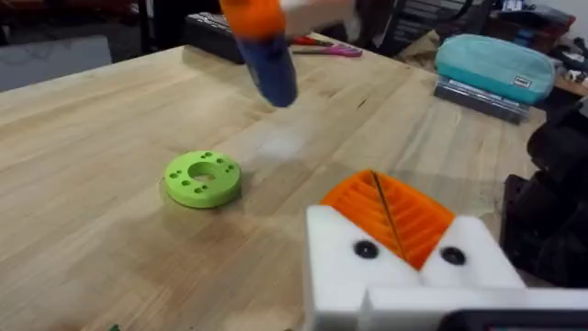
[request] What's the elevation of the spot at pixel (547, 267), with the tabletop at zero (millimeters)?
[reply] ~19 mm.
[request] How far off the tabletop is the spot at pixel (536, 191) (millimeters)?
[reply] ~67 mm.
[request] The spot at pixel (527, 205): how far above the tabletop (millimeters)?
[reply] ~44 mm.
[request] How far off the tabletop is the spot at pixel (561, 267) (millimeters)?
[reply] ~28 mm.
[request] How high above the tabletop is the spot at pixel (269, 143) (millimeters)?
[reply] ~0 mm.
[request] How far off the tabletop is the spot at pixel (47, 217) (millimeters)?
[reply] ~0 mm.
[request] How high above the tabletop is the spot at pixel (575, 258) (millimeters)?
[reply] ~41 mm.
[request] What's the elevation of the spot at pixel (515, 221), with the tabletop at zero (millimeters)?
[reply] ~16 mm.
